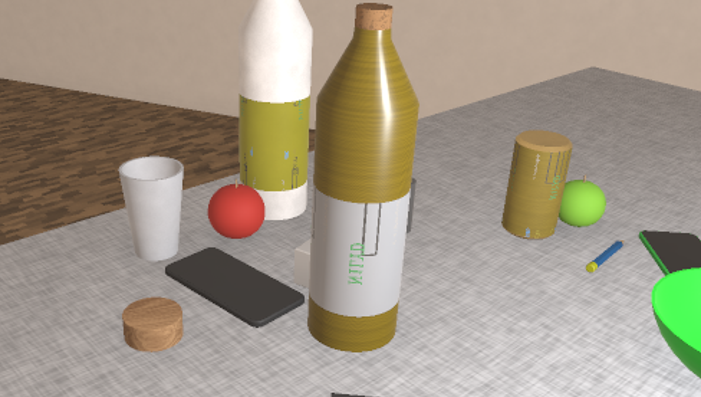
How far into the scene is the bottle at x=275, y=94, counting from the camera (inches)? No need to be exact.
That's 34 inches.
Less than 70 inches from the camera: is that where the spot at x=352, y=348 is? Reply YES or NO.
YES
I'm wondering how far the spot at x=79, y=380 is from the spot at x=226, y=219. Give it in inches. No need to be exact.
Just about 11 inches.
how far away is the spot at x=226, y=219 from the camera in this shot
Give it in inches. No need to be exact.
I'd say 34 inches.
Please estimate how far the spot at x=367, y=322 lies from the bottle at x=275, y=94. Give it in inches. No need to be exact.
Best guess: 13 inches.
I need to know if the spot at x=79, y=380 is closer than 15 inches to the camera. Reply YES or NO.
NO
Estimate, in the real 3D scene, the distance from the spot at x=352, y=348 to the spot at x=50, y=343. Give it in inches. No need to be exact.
Estimated: 11 inches.
